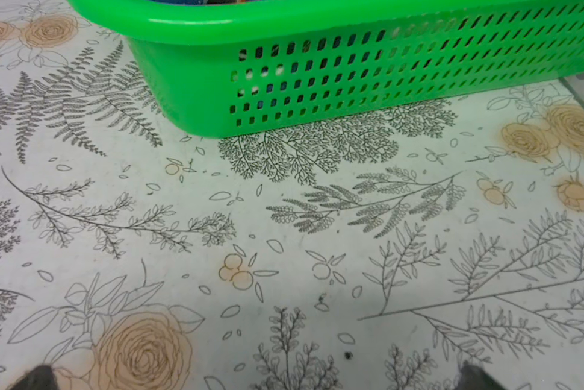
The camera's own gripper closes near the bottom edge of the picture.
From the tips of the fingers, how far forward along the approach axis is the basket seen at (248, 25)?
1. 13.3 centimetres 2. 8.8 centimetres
2.
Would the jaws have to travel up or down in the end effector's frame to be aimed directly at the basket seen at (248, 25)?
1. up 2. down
1.
